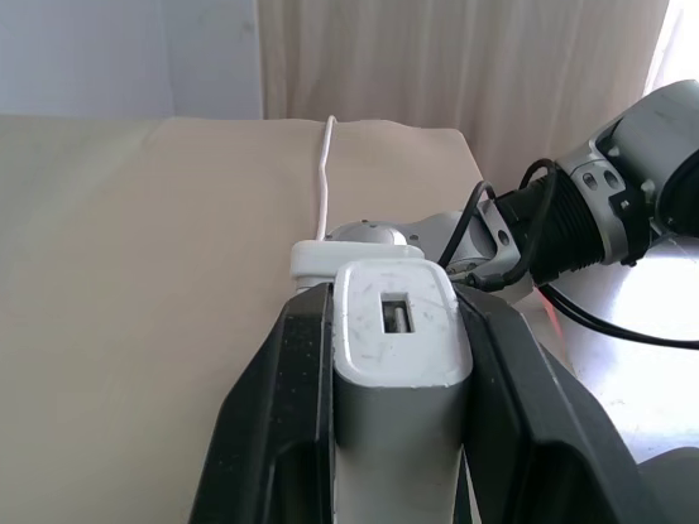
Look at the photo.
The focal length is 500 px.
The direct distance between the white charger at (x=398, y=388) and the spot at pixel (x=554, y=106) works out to 1.492 m.
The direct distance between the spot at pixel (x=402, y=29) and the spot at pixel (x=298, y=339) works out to 1.385 m.
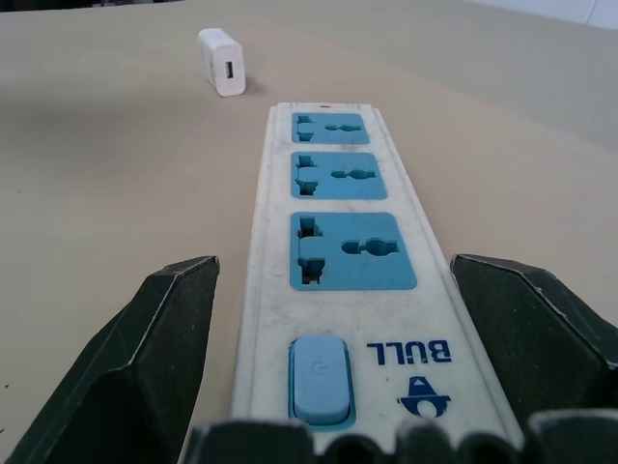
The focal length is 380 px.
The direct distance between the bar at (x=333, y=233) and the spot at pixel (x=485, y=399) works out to 0.054 m.
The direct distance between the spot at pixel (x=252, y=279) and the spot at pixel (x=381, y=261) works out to 0.034 m.
